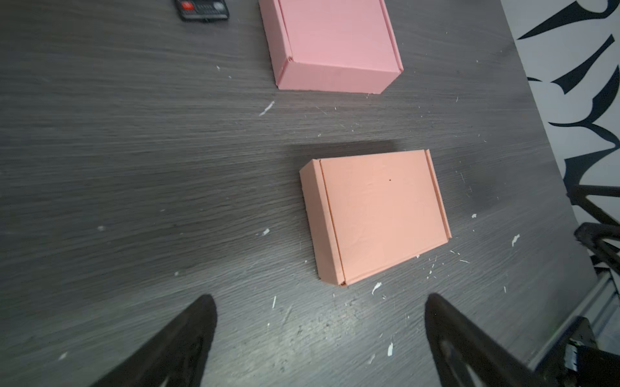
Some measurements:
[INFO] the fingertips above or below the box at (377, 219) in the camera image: Below
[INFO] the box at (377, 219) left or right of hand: Right
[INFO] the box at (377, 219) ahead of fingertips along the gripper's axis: 4.2 inches
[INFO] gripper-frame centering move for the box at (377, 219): 2.3 inches right, 1.2 inches down
